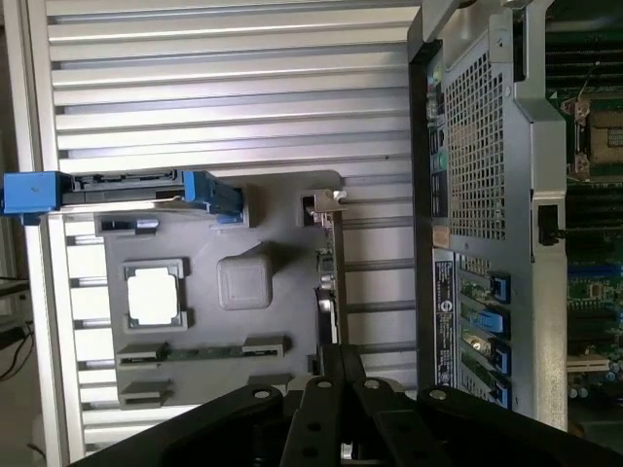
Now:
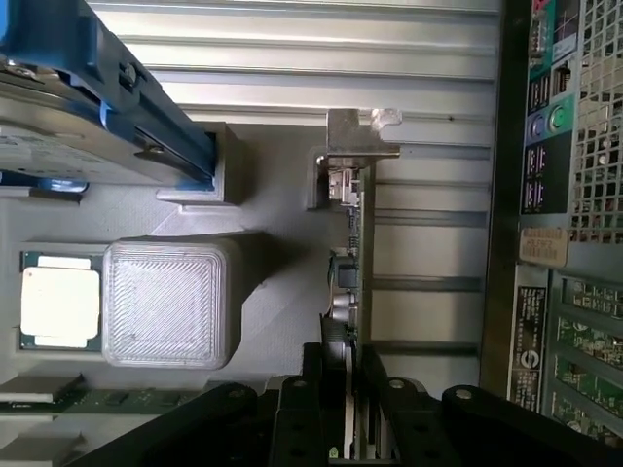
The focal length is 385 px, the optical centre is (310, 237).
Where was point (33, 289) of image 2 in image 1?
[134, 290]
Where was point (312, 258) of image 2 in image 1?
[305, 255]
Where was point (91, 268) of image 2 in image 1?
[169, 273]
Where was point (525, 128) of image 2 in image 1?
[430, 163]
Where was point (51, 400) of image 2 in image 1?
[154, 355]
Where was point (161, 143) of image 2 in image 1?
[219, 207]
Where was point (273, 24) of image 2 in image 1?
[266, 107]
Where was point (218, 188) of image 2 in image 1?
[245, 220]
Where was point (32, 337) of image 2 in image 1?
[137, 319]
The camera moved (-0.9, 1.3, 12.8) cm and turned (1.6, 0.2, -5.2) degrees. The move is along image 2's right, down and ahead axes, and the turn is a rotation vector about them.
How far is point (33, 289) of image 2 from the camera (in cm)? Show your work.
In image 1: (134, 290)
Lens distortion: small
With the camera's turn undone = (134, 290) rotated by (-1.6, -0.2, 5.2) degrees = (127, 285)
Parallax in x = 127 − 33 = 94 px
Pixels from centre = 127 − 310 = -183 px
Depth = (focal length × move right − pixels from centre × move ahead) ÷ parallax = (385 × (-0.9) − (-183) × 12.8) ÷ 94 = (-346.5 − (-2342.4)) ÷ 94 = 1995.9 ÷ 94 = 21.2 cm
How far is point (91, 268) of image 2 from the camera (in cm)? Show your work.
In image 1: (169, 273)
Lens distortion: small
With the camera's turn undone = (169, 273) rotated by (-1.6, -0.2, 5.2) degrees = (164, 271)
Parallax in x = 164 − 91 = 73 px
Pixels from centre = 164 − 310 = -146 px
Depth = (focal length × move right − pixels from centre × move ahead) ÷ parallax = (385 × (-0.9) − (-146) × 12.8) ÷ 73 = (-346.5 − (-1868.8)) ÷ 73 = 1522.3 ÷ 73 = 20.9 cm
